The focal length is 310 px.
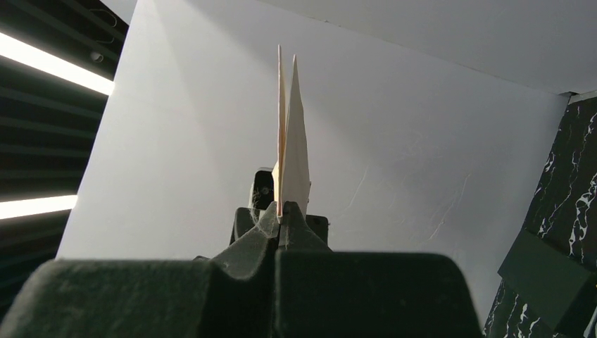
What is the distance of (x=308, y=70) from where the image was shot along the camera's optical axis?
67.3 cm

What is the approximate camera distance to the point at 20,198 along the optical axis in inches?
75.93

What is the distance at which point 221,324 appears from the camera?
40 mm

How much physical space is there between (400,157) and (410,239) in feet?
0.586

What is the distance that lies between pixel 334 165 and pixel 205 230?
32.7cm

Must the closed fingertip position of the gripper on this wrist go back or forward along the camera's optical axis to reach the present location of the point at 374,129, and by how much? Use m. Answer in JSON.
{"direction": "forward", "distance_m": 0.515}

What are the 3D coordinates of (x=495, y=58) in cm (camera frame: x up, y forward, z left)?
(22.1, 58.4, -38.1)

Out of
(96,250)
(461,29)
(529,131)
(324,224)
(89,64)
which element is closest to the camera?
(324,224)

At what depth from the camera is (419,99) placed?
657 millimetres

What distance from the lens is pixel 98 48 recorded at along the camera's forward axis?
2024mm

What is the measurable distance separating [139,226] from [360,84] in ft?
1.962

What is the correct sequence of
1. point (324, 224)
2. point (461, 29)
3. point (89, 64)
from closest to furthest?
point (324, 224)
point (461, 29)
point (89, 64)

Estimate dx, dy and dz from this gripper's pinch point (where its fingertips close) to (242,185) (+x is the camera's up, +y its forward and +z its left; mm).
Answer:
(-13, 537, 119)

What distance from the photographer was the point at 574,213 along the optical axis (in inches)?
19.44

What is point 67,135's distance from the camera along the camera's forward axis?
81.26 inches

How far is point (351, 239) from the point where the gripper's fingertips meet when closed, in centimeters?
55.0

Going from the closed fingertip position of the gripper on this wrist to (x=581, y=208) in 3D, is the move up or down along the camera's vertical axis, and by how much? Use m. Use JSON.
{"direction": "down", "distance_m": 0.040}

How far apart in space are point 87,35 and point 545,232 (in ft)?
8.091

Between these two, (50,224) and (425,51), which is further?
(50,224)

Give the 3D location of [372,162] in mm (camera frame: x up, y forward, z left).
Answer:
(21, 665, -159)

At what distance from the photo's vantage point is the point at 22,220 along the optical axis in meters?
2.006

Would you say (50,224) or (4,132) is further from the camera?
(50,224)

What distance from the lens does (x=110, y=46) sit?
211.9 centimetres

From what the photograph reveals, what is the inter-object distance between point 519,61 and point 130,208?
0.870 meters

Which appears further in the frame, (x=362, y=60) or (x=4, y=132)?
(x=4, y=132)

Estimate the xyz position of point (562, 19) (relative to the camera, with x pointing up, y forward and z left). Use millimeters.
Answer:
(219, 434, -377)

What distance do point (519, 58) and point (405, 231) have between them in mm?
395
